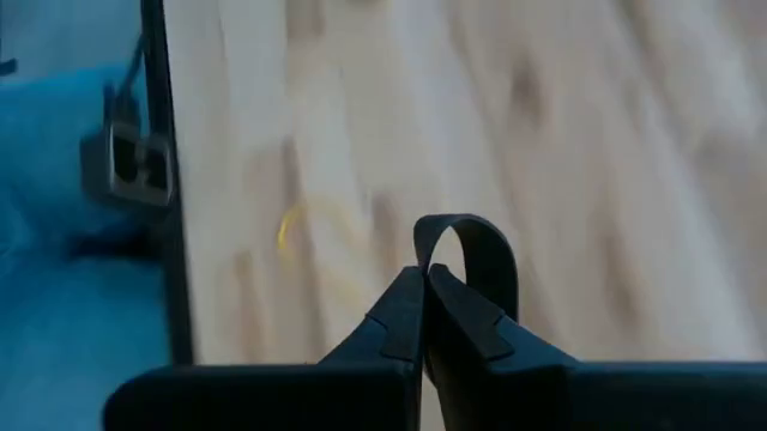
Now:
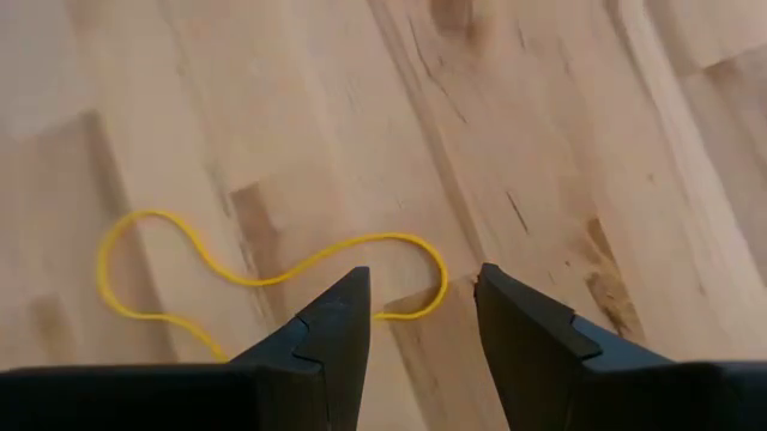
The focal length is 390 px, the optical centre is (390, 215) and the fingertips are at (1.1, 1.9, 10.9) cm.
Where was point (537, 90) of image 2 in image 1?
[578, 146]
